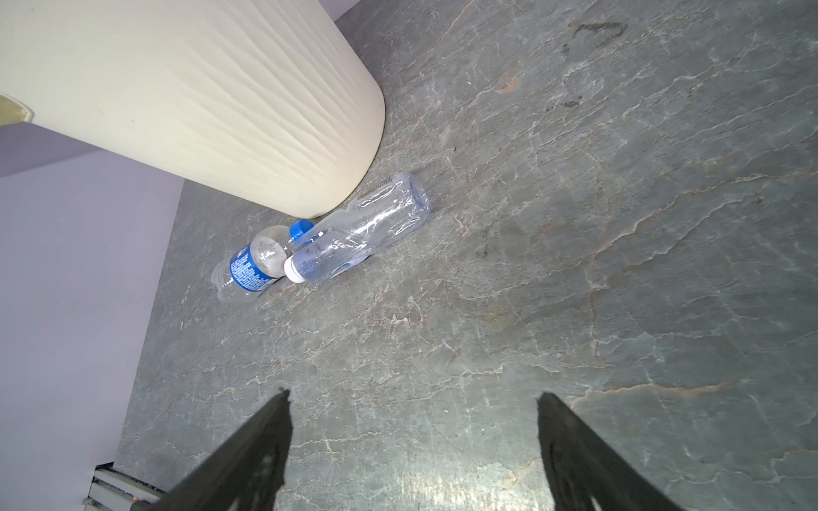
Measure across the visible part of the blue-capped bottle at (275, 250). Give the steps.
Physical size ≈ 15.9 cm
Edge pixels: (217, 296), (311, 222)
Apparent size = √((311 − 217)² + (296 − 222)²) = 120 px
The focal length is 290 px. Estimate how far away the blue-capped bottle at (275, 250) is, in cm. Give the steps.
Distance from the camera = focal length × physical size / apparent size = 290 × 15.9 / 120 = 38.4 cm
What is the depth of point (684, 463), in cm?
16.2
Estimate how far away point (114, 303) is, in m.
0.603
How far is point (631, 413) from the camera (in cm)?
17.9
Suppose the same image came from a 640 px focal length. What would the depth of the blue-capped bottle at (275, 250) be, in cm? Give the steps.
Distance from the camera = focal length × physical size / apparent size = 640 × 15.9 / 120 = 84.8 cm
